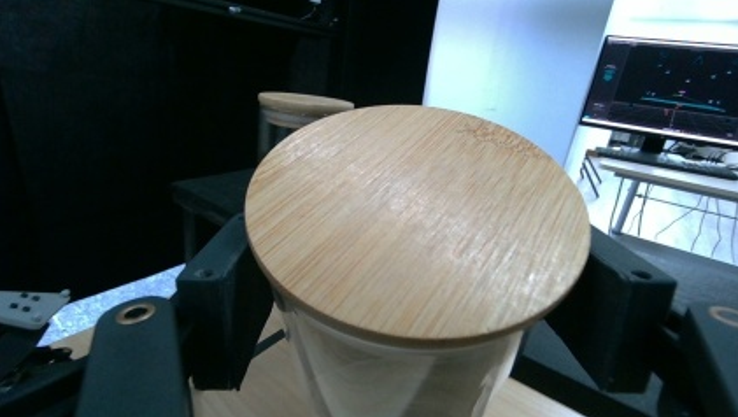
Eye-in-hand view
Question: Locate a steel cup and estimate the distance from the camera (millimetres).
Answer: I can't tell, because I don't see any steel cup.

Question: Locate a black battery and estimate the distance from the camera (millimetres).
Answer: There isn't a black battery in this view.

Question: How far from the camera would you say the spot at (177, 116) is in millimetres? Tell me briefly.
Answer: Maybe 1179 mm.

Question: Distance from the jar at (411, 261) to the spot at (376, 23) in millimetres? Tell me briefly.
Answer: About 1704 mm apart.

